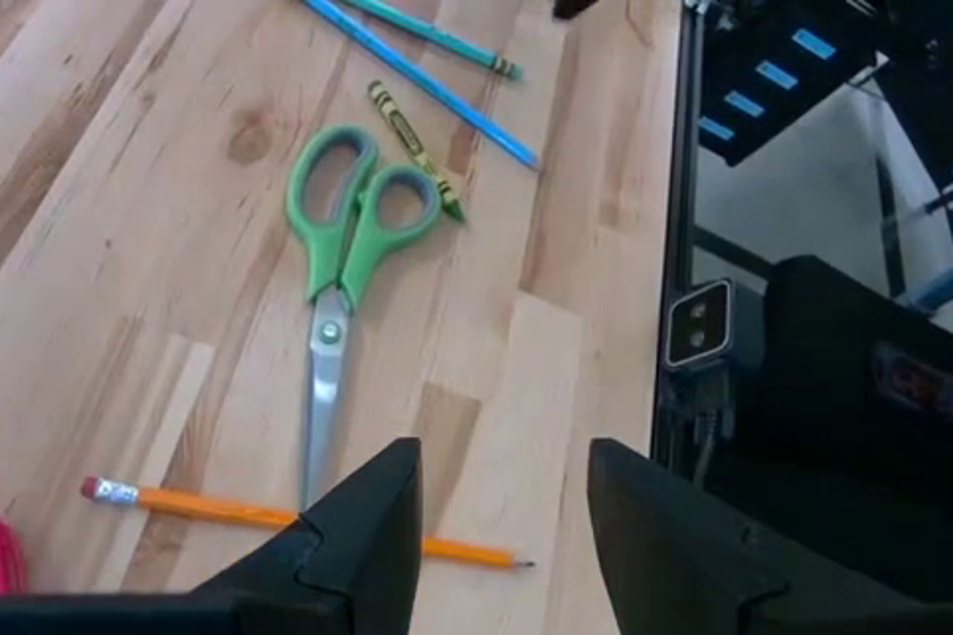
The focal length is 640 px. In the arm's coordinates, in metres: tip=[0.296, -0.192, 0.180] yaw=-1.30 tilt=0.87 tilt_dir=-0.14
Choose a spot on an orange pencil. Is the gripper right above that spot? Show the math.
Orange pencil: pixel (163, 501)
Spot straight below the gripper: (294, 576)
Error right in the picture: about -0.053 m
Error up in the picture: about 0.025 m
Picture right, in the arm's axes = (cos(yaw), sin(yaw)) = (cos(-1.30), sin(-1.30)) = (0.267, -0.964)
Picture up, in the arm's axes = (-sin(yaw), cos(yaw)) = (0.964, 0.267)
Move = error right * picture right + error up * picture up = -0.053 * (0.267, -0.964) + 0.025 * (0.964, 0.267) = (0.010, 0.058) m
New position = tip + move = (0.296, -0.192) + (0.010, 0.058) = (0.306, -0.134) m
Distance to move = sqrt(0.010^2 + 0.058^2) = 0.059 m
Lined up (within 0.02 m)? 0.059 >= 0.02, so no
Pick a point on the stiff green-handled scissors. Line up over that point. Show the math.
Stiff green-handled scissors: pixel (339, 279)
Spot straight below the gripper: (294, 576)
Error right in the picture: about 0.005 m
Error up in the picture: about 0.135 m
Picture right, in the arm's axes = (cos(yaw), sin(yaw)) = (cos(-1.30), sin(-1.30)) = (0.267, -0.964)
Picture up, in the arm's axes = (-sin(yaw), cos(yaw)) = (0.964, 0.267)
Move = error right * picture right + error up * picture up = 0.005 * (0.267, -0.964) + 0.135 * (0.964, 0.267) = (0.131, 0.031) m
New position = tip + move = (0.296, -0.192) + (0.131, 0.031) = (0.427, -0.161) m
Distance to move = sqrt(0.131^2 + 0.031^2) = 0.135 m
Lined up before moving (within 0.02 m)? 0.135 >= 0.02, so no
